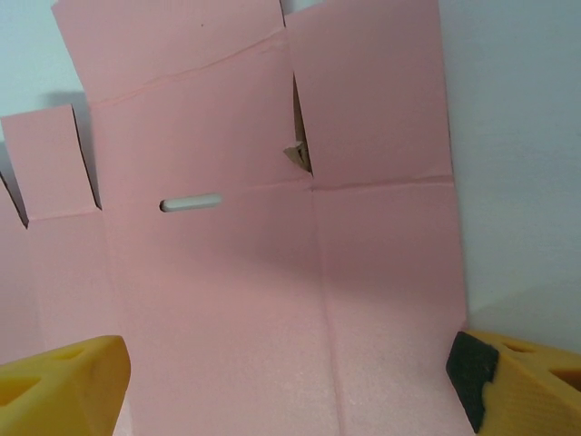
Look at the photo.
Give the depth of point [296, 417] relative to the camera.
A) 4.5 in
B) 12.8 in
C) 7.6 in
A)

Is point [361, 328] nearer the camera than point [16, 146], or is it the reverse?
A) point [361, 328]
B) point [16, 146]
A)

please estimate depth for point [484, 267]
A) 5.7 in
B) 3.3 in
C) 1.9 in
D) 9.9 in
B)

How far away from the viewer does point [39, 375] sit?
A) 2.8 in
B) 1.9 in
A)

